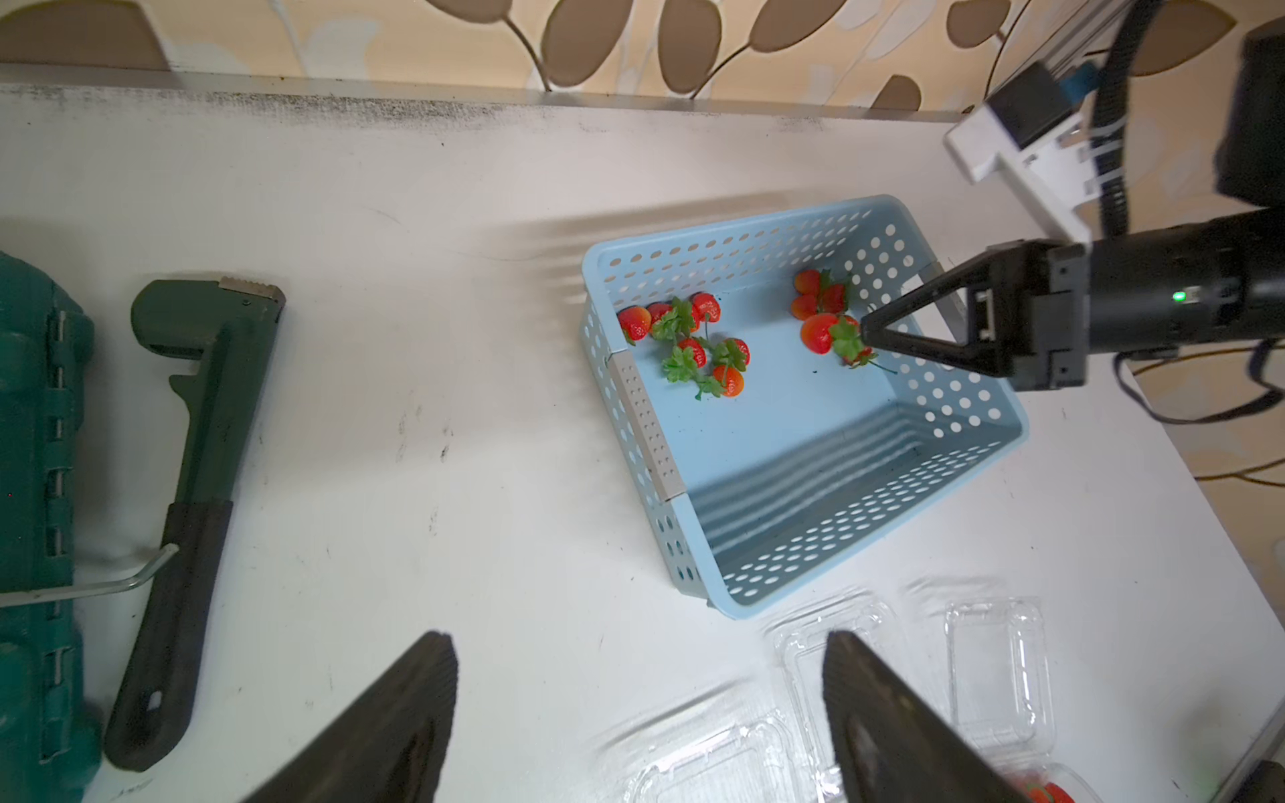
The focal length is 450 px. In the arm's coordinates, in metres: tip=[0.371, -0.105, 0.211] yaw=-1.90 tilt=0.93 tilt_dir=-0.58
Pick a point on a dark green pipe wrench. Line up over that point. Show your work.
Dark green pipe wrench: at (211, 322)
Going straight down, the gripper lands at: (534, 626)
Gap right in the image ≈ -0.192 m
Gap up in the image ≈ 0.145 m
Image right, in the arm's axes = (cos(yaw), sin(yaw)) = (cos(-1.90), sin(-1.90)) = (-0.323, -0.946)
Image up, in the arm's axes = (-sin(yaw), cos(yaw)) = (0.946, -0.323)
Move = gap right * image right + gap up * image up = -0.192 * (-0.323, -0.946) + 0.145 * (0.946, -0.323) = (0.199, 0.135) m
Target = tip + move = (0.371, -0.105) + (0.199, 0.135) = (0.570, 0.030) m
Distance to move = sqrt(0.199^2 + 0.135^2) = 0.240 m
Lined up to begin with (within 0.02 m)? 0.240 >= 0.02, so no
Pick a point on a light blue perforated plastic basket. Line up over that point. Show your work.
Light blue perforated plastic basket: at (778, 475)
Going straight down, the gripper lands at: (534, 626)
Gap right in the image ≈ 0.176 m
Gap up in the image ≈ 0.098 m
Image right, in the arm's axes = (cos(yaw), sin(yaw)) = (cos(-1.90), sin(-1.90)) = (-0.323, -0.946)
Image up, in the arm's axes = (-sin(yaw), cos(yaw)) = (0.946, -0.323)
Move = gap right * image right + gap up * image up = 0.176 * (-0.323, -0.946) + 0.098 * (0.946, -0.323) = (0.036, -0.198) m
Target = tip + move = (0.371, -0.105) + (0.036, -0.198) = (0.407, -0.303) m
Distance to move = sqrt(0.036^2 + (-0.198)^2) = 0.201 m
Lined up to begin with (within 0.02 m)? 0.201 >= 0.02, so no
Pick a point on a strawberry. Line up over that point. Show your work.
Strawberry: at (636, 319)
Going straight down, the gripper lands at: (534, 626)
Gap right in the image ≈ 0.053 m
Gap up in the image ≈ 0.194 m
Image right, in the arm's axes = (cos(yaw), sin(yaw)) = (cos(-1.90), sin(-1.90)) = (-0.323, -0.946)
Image up, in the arm's axes = (-sin(yaw), cos(yaw)) = (0.946, -0.323)
Move = gap right * image right + gap up * image up = 0.053 * (-0.323, -0.946) + 0.194 * (0.946, -0.323) = (0.166, -0.113) m
Target = tip + move = (0.371, -0.105) + (0.166, -0.113) = (0.537, -0.218) m
Distance to move = sqrt(0.166^2 + (-0.113)^2) = 0.201 m
Lined up to begin with (within 0.02 m)? 0.201 >= 0.02, so no
